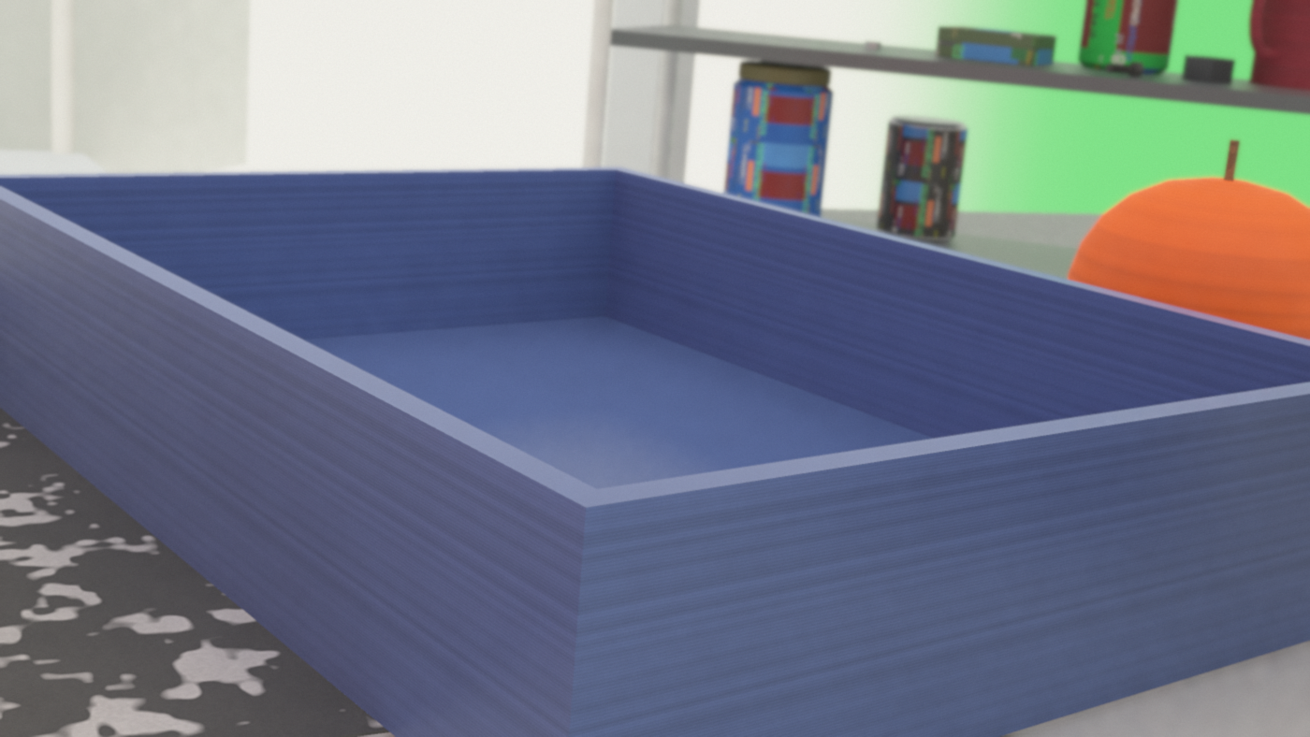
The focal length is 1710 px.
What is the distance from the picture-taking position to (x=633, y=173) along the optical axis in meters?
0.498

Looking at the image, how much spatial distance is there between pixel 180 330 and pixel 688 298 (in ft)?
0.683

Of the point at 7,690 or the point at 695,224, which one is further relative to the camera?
the point at 695,224

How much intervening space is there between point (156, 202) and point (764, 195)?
3.608 ft

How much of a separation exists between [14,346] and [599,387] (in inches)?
5.47

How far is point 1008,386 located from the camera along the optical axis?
0.389 meters

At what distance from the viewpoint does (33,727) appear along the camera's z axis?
236 millimetres

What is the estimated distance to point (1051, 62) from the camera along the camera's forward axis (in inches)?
59.38

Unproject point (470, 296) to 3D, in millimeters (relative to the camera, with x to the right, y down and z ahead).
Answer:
(-52, -20, 484)

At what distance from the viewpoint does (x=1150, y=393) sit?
35.8 cm

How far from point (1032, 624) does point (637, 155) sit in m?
1.744

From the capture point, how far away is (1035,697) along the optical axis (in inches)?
10.29

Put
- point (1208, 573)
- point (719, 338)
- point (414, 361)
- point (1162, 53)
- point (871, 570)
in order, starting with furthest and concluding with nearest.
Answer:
point (1162, 53) → point (719, 338) → point (414, 361) → point (1208, 573) → point (871, 570)

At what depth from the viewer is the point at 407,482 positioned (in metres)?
0.233

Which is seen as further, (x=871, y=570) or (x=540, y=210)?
(x=540, y=210)

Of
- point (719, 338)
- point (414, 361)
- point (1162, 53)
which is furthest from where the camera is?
point (1162, 53)

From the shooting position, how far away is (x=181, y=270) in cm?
43.0

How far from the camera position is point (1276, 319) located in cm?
40.3

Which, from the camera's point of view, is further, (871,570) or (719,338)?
(719,338)

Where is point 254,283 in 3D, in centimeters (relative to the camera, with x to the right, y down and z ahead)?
(-10.4, -2.2, 44.3)

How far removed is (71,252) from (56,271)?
11 mm

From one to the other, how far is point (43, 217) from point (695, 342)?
0.189m

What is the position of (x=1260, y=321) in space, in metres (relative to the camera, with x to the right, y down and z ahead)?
(0.143, -0.011, 0.403)
